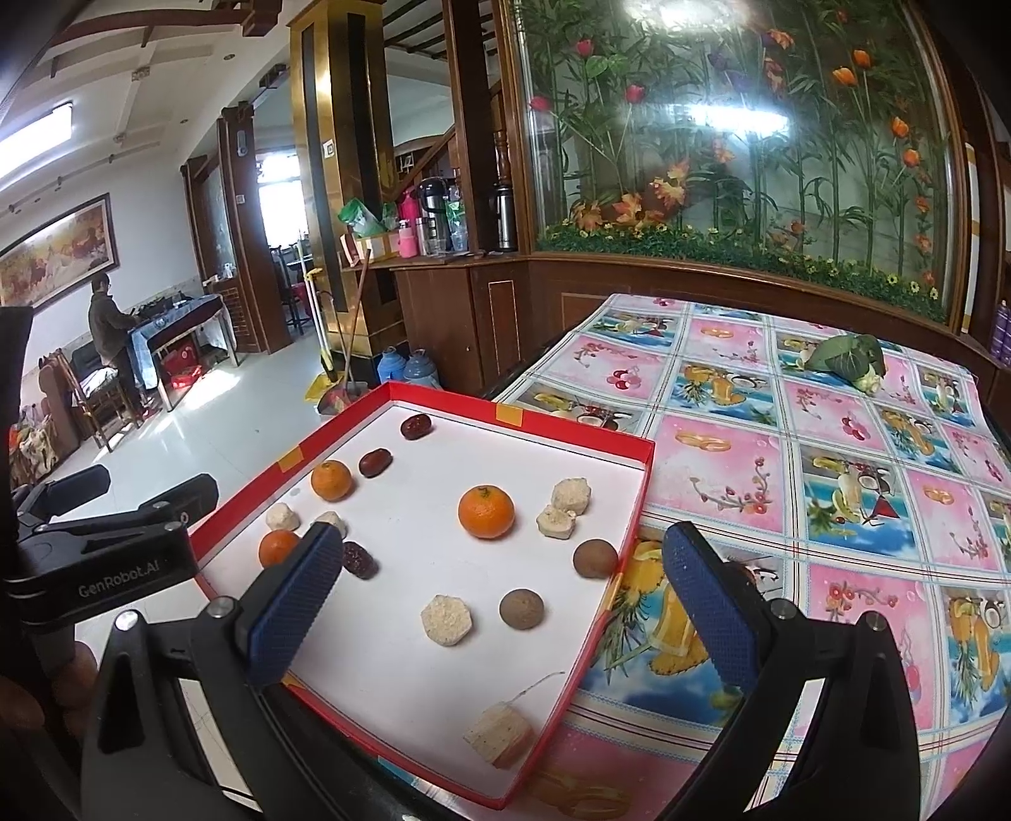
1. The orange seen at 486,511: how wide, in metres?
0.035 m.
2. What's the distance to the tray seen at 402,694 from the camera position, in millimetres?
154 mm.
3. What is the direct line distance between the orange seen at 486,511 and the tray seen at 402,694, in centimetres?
11.9 cm.
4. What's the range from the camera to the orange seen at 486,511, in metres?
0.230 m.
